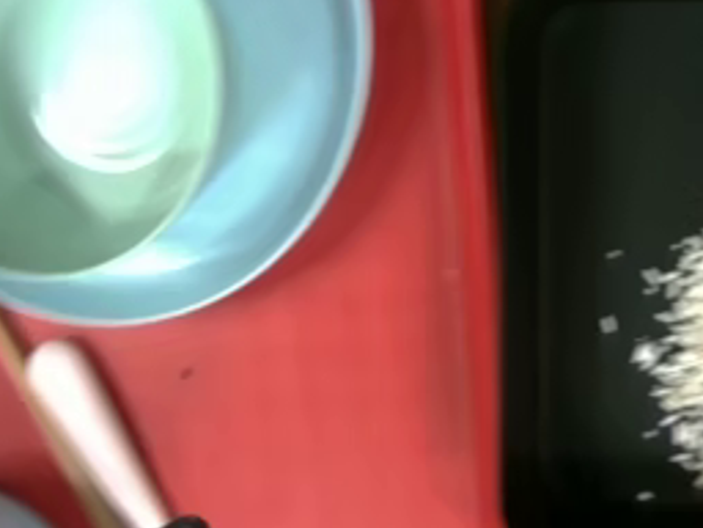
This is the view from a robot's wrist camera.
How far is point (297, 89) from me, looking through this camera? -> 29.9 cm
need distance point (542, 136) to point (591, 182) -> 2.2 cm
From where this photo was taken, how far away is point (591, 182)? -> 27.9 cm
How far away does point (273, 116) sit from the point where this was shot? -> 30.3 cm
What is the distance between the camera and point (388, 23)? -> 29.1 cm
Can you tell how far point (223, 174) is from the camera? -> 31.1 cm
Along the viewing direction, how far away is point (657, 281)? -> 27.8 cm
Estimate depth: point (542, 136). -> 28.0 cm
